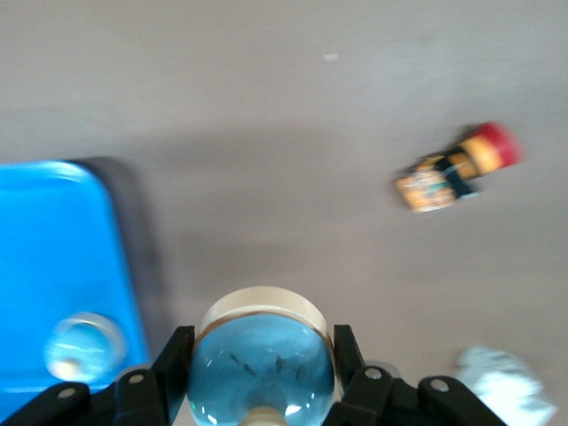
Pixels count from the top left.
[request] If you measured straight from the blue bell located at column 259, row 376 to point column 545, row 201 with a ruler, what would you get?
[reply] 0.279 m.
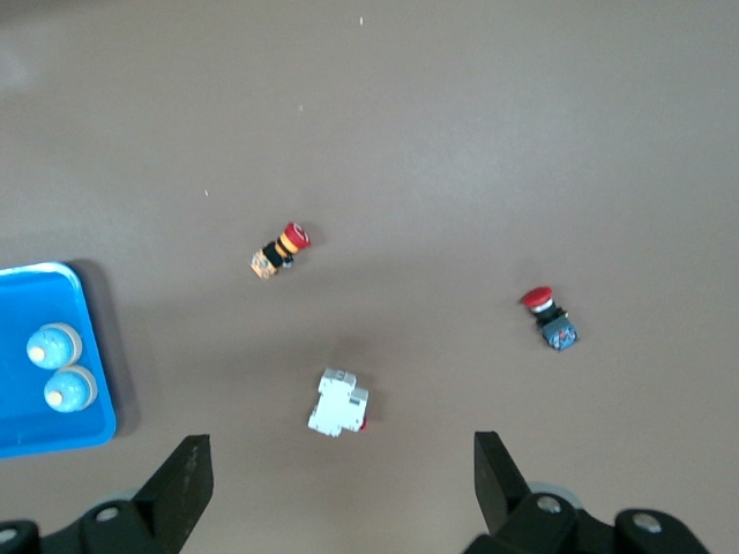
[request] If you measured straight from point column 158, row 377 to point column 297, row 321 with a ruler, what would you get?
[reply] 0.222 m.
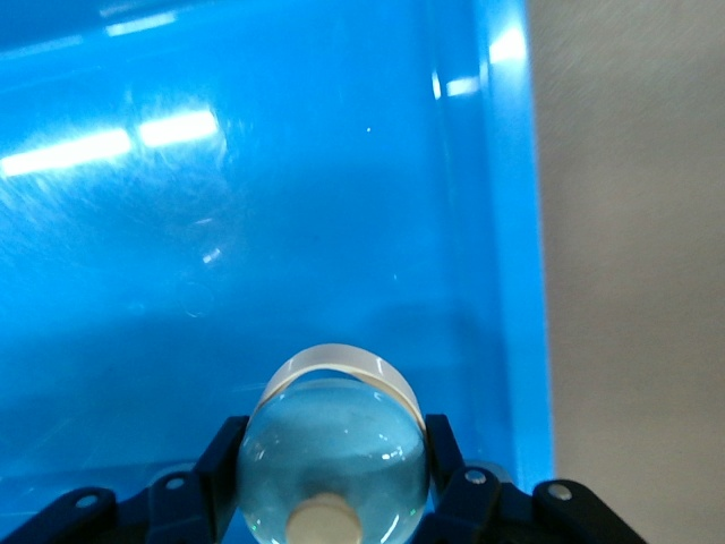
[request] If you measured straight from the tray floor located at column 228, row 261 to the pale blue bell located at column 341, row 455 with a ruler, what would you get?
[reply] 0.098 m.
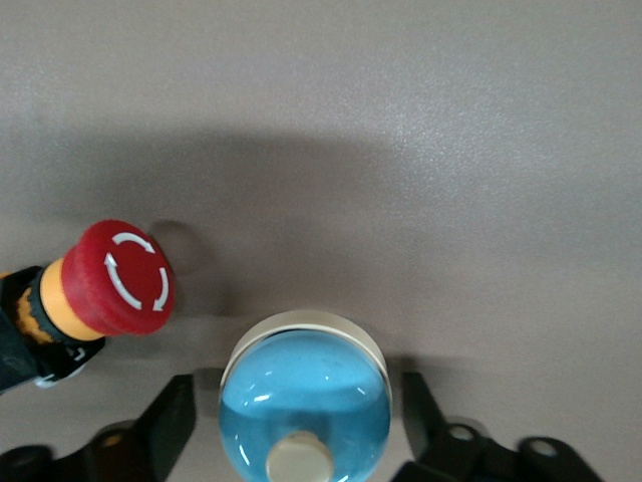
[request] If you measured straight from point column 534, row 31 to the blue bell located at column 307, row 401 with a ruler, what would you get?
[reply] 0.139 m.
